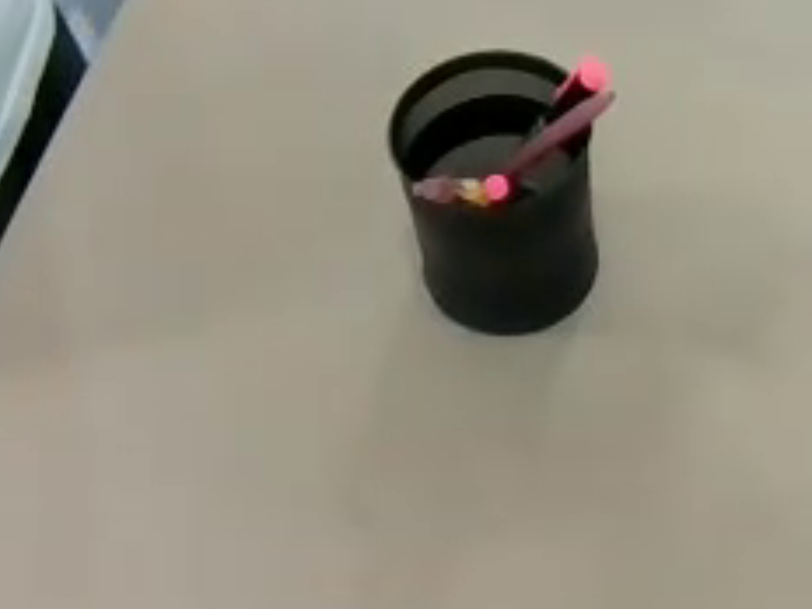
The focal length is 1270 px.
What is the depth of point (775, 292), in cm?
57.3
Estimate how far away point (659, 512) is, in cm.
52.7
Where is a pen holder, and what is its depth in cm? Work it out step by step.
Location: (505, 264)
Edges: (468, 58), (538, 325)
Size in pixels = √((538 − 468)² + (325 − 58)²) = 276 px
Real size ≈ 12.1 cm
Distance from the camera = focal length × real size / size in pixels = 1270 × 12.1 / 276 = 55.7 cm
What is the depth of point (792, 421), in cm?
54.1
